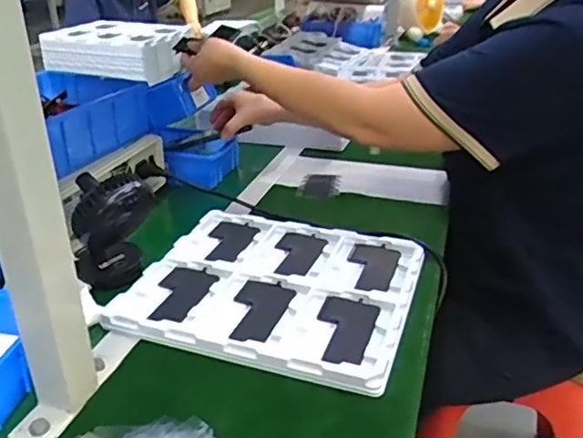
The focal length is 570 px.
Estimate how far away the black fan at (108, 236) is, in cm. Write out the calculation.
Endpoints: (113, 175), (113, 289)
Actual span ~ 13.9 cm
Span in pixels = 289 - 175 = 114 px
Depth = focal length * actual span / span in pixels = 570 * 13.9 / 114 = 69.5 cm
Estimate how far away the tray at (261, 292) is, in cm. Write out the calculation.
Endpoints: (103, 308), (389, 378)
Actual span ~ 35.5 cm
Span in pixels = sqrt((389 - 103)**2 + (378 - 308)**2) = 294 px
Depth = focal length * actual span / span in pixels = 570 * 35.5 / 294 = 68.8 cm
